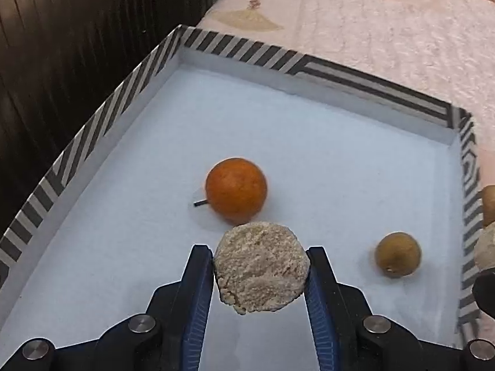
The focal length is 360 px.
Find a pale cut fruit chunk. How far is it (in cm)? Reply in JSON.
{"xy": [261, 275], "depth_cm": 10.3}
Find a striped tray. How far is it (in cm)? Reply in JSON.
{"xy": [319, 72], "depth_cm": 24.0}
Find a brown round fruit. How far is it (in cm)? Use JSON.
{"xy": [397, 253], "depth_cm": 16.7}
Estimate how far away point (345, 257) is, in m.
0.188
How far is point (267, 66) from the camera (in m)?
0.251
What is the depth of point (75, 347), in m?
0.070
